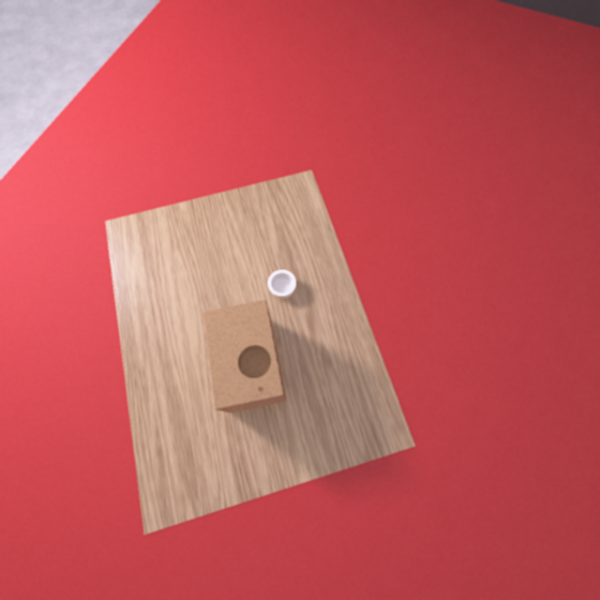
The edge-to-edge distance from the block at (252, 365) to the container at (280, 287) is 3 cm.
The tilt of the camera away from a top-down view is 20°.
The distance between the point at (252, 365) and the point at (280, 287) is 12 cm.
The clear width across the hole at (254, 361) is 3 cm.
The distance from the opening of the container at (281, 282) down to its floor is 1 cm.
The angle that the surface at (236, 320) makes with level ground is 0°.
